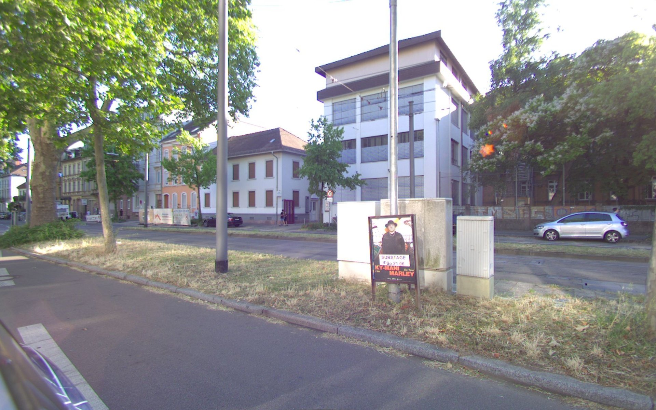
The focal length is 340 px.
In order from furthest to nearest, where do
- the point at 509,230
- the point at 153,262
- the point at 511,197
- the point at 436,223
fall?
1. the point at 511,197
2. the point at 509,230
3. the point at 153,262
4. the point at 436,223

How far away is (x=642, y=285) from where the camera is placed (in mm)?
7021

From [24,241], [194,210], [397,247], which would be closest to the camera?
[397,247]

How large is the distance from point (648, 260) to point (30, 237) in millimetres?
22395

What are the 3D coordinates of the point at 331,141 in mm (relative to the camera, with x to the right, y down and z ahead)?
(730, -4981, 28279)

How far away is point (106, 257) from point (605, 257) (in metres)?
14.7

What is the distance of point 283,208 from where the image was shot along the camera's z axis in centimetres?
3710

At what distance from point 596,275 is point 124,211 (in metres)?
63.5

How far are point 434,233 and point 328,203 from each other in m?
27.8

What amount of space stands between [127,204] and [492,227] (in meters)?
63.5

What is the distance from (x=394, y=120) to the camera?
4673 mm

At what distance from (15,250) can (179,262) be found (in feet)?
30.9

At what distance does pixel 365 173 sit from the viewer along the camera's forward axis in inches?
1221

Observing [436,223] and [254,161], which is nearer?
[436,223]

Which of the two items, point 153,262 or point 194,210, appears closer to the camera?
point 153,262

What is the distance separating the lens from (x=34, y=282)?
7.29m

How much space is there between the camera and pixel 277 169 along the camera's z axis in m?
37.3

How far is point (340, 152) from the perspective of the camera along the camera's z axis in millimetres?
29153

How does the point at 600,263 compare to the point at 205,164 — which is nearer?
the point at 600,263

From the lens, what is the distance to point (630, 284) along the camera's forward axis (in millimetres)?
7213

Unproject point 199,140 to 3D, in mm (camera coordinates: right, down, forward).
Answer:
(-16615, -8197, 45741)

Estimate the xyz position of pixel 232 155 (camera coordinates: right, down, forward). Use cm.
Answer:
(-1095, -571, 4135)

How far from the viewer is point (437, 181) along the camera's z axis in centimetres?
2760
